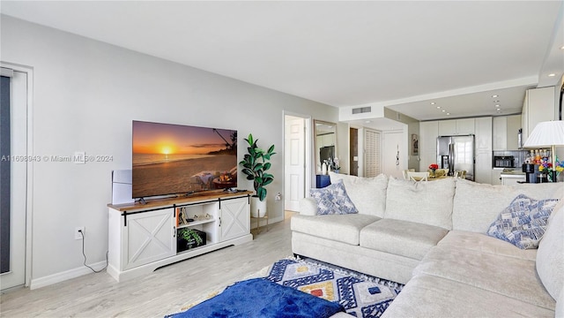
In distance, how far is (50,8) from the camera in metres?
2.27

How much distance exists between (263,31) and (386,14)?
3.76 feet

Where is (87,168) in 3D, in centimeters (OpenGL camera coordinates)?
(-204, -10, -280)

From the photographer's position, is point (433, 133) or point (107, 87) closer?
point (107, 87)

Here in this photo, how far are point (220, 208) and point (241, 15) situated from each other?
226cm

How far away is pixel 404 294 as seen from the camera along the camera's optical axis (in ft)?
4.58

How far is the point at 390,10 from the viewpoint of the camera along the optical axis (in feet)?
7.50

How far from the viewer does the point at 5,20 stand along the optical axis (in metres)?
2.37

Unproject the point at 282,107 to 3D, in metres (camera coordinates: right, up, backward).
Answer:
(0.01, 0.98, -5.07)

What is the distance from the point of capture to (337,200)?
10.9 ft

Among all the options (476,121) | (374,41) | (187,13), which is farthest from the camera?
(476,121)

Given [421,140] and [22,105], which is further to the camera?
[421,140]

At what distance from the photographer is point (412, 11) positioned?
2.30 m

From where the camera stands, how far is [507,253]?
6.25 feet

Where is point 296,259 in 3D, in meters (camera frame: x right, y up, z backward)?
(0.17, -1.16, -3.10)

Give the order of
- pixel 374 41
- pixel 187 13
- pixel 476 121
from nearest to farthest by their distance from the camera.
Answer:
pixel 187 13 < pixel 374 41 < pixel 476 121

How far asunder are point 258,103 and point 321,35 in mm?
2058

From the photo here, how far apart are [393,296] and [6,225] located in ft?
11.4

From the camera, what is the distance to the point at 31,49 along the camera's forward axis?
8.18ft

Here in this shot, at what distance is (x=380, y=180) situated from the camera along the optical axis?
332cm

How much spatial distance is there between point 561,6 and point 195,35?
3.26 meters

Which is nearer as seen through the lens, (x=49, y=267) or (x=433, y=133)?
(x=49, y=267)

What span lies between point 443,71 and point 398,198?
7.17ft
